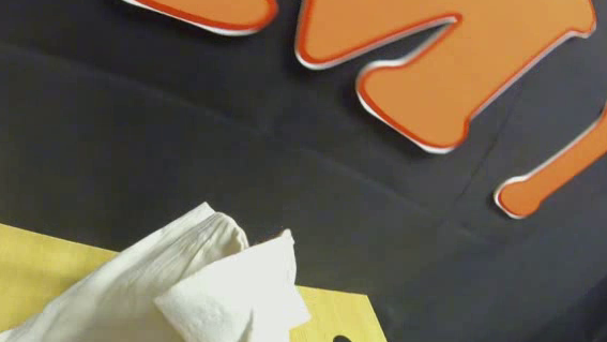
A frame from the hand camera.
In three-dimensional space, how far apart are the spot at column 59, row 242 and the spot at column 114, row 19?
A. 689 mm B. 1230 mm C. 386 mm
C
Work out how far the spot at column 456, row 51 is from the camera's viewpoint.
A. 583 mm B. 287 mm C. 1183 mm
B
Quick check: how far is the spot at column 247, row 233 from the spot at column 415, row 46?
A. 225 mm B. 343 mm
B
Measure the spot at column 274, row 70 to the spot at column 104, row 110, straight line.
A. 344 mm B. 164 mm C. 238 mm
B
